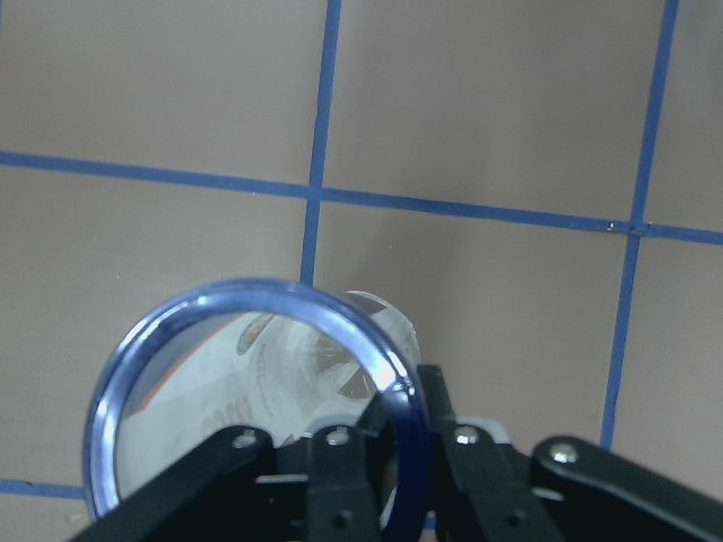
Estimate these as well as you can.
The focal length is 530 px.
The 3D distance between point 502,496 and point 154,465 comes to 0.11 metres.
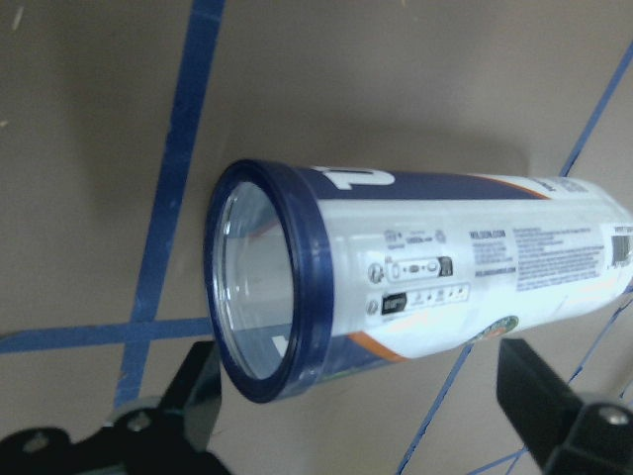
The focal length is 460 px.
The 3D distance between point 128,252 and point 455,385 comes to 0.28 metres.
